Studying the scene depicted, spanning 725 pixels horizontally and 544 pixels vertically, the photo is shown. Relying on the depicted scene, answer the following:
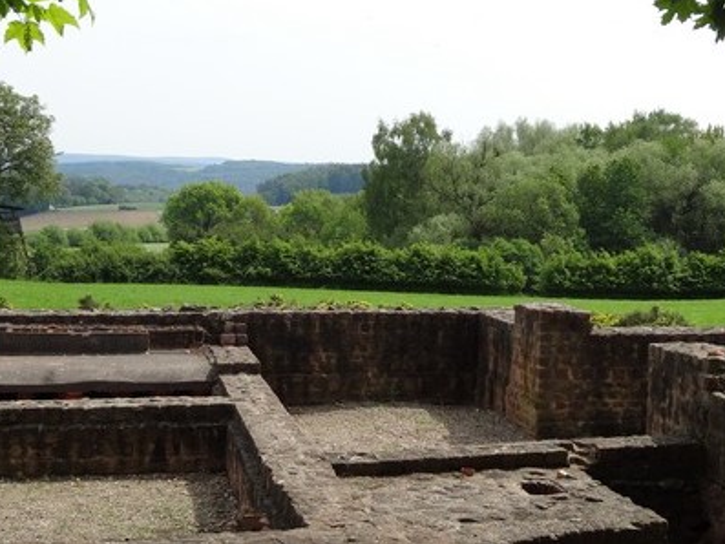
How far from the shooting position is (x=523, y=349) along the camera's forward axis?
13398 millimetres

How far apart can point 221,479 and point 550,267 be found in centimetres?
2218

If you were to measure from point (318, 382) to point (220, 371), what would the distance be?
2.42 meters

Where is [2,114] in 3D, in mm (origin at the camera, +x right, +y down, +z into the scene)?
(-12048, -5306, 41298)

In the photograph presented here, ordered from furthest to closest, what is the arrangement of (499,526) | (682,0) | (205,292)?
(205,292) > (499,526) > (682,0)

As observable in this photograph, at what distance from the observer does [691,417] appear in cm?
905

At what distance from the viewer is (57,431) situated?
10.6 metres

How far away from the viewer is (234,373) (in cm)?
1288

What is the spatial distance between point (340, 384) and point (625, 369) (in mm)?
3736

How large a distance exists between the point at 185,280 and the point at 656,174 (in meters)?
23.6

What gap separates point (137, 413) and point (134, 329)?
4266mm

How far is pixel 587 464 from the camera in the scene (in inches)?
339

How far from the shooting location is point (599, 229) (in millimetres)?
48067

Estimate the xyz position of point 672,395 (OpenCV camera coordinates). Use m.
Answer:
(2.47, 0.98, 9.42)

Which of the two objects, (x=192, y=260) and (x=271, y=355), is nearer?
(x=271, y=355)

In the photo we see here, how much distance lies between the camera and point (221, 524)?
897 centimetres

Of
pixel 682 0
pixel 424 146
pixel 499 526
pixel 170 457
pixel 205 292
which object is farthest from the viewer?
pixel 424 146

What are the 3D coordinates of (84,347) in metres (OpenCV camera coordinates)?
(-3.27, 0.90, 14.46)

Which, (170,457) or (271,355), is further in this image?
(271,355)

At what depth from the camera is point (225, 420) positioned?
35.6ft

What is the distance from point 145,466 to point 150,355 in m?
3.60

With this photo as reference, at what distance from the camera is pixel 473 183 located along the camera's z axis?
5437 cm

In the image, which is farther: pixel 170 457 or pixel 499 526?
pixel 170 457
